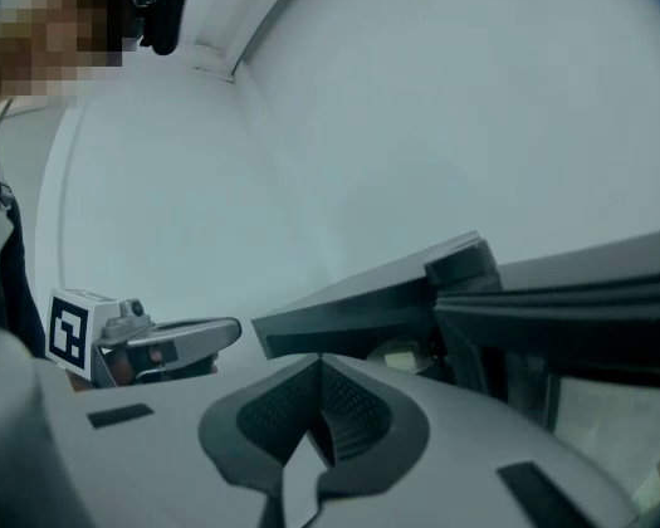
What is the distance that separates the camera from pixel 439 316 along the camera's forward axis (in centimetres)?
9.9

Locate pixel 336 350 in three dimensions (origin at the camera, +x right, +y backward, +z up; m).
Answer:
(0.014, -0.394, -0.188)

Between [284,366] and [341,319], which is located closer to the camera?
[284,366]

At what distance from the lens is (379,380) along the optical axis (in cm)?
7.5

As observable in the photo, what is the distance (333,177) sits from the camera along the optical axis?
0.74 meters

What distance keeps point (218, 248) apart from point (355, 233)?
1.768 feet

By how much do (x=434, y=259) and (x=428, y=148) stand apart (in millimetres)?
614

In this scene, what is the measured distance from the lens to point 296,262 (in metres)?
0.91

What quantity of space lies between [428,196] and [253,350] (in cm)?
80.4

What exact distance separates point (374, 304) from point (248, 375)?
125 mm

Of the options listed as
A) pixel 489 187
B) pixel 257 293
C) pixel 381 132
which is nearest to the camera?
pixel 489 187

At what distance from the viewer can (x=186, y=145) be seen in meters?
0.68

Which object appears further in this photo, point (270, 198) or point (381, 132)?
point (270, 198)

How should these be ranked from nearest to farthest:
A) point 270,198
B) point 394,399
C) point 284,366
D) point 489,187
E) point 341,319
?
point 394,399, point 284,366, point 341,319, point 489,187, point 270,198

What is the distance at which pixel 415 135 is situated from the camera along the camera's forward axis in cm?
53.0

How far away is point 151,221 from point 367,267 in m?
0.83

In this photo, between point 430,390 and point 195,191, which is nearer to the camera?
point 430,390

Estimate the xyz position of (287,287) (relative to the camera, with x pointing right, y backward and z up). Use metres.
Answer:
(-0.190, -0.827, -0.104)

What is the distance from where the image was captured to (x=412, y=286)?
146mm

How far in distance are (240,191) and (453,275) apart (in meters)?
0.94

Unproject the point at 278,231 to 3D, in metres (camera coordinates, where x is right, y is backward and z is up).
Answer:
(-0.249, -0.893, 0.155)

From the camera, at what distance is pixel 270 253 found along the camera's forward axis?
82.6cm

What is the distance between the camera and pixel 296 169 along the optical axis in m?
0.85
